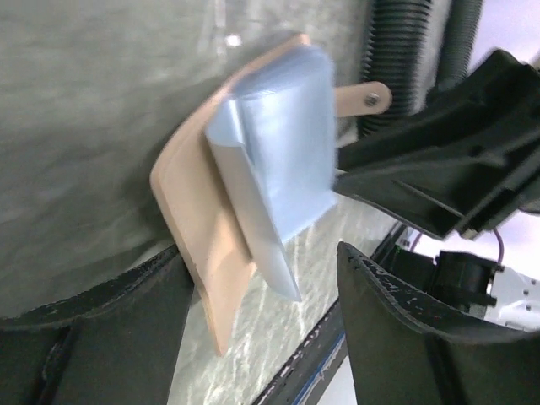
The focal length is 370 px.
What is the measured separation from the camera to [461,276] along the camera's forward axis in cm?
47.7

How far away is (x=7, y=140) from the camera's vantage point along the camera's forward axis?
0.341ft

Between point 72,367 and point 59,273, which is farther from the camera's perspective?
point 59,273

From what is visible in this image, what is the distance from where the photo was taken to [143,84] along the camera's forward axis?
13.7 cm

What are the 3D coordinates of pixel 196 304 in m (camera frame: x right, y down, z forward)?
(-0.039, 0.054, 0.194)

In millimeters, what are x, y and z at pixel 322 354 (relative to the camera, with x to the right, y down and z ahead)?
(59, 169, 400)

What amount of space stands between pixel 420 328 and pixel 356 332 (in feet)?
0.154

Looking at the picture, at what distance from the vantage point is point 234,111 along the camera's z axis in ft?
0.524

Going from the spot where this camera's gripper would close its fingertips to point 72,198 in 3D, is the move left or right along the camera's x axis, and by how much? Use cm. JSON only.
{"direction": "left", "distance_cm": 6.5}

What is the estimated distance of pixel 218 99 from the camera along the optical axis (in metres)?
0.162

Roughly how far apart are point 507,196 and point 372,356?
0.173 metres

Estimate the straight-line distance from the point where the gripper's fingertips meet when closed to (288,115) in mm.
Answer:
68

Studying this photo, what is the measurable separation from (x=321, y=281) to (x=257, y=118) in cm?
22.0

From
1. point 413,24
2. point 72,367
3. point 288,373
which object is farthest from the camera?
point 288,373

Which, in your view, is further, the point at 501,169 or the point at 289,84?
the point at 501,169

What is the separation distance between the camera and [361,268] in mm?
108

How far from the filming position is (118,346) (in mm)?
79

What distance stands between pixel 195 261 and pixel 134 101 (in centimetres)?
6.4

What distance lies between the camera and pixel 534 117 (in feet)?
0.579

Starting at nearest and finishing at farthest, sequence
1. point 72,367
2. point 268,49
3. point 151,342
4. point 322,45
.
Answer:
point 72,367
point 151,342
point 268,49
point 322,45

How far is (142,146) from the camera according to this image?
0.142m

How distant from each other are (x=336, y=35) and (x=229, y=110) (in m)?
0.143

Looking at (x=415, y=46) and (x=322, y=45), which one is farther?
(x=415, y=46)

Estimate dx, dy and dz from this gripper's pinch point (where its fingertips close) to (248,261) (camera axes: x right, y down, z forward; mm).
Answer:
(-10, 14, 53)

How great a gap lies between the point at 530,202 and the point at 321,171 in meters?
0.128

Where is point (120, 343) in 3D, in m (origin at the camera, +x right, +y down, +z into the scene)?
(-0.033, 0.031, 0.080)

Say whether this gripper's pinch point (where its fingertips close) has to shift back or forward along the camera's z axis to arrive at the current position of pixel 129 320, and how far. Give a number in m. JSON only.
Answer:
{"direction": "back", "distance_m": 0.065}
